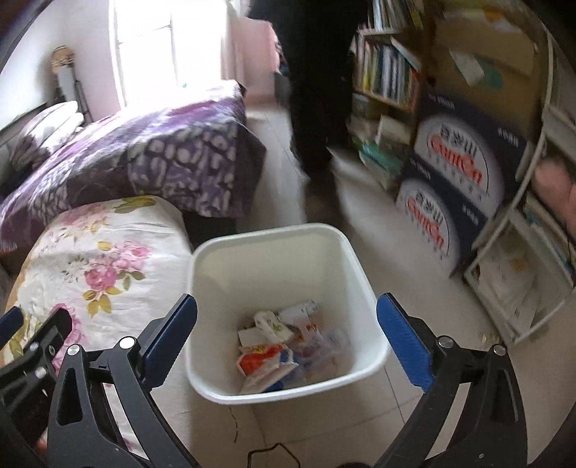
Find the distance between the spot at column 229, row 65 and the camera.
The spot at column 229, row 65 sits about 167.3 cm away.
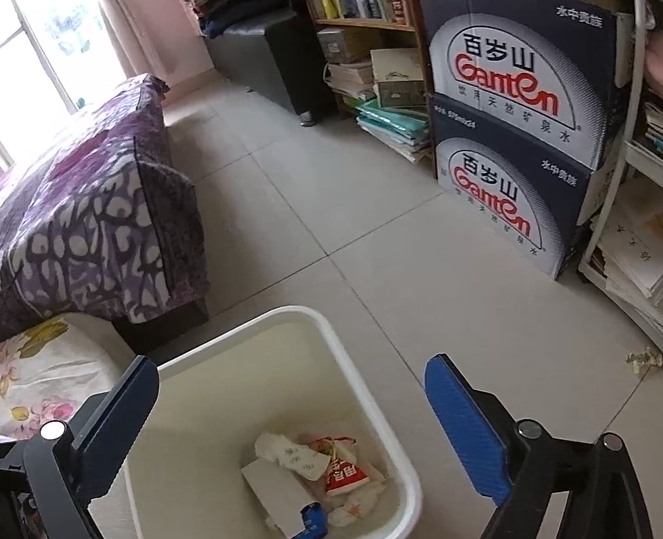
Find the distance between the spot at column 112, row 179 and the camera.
The spot at column 112, row 179 sits about 41.8 cm away.
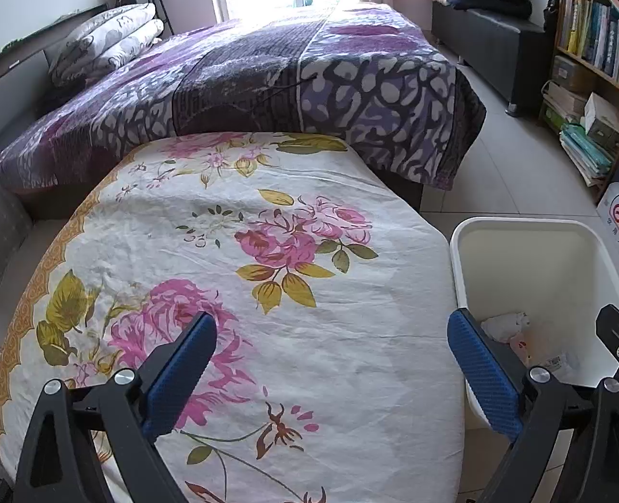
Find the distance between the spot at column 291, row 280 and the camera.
The spot at column 291, row 280 sits about 27.6 cm away.
